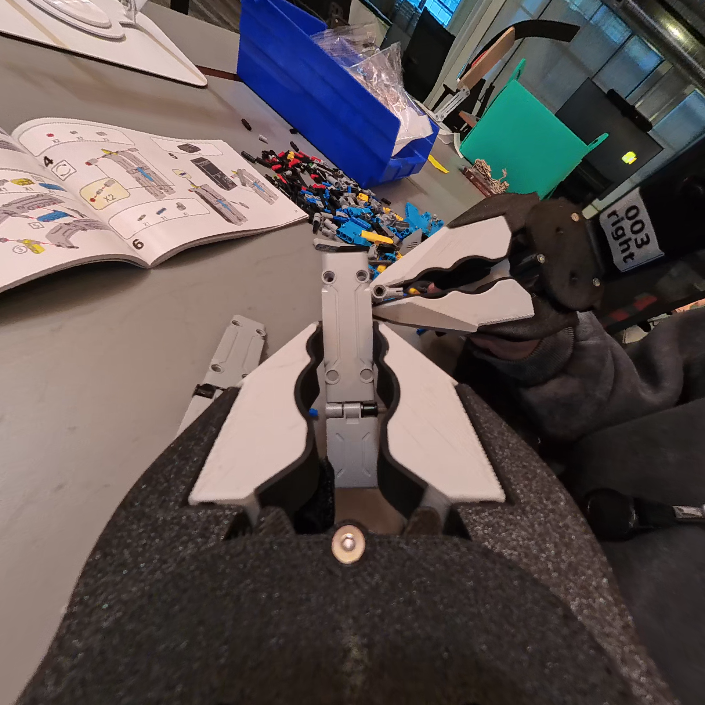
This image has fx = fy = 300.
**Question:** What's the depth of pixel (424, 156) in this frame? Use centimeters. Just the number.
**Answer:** 56.3

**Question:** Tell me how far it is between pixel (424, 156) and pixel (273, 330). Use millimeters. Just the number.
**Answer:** 530

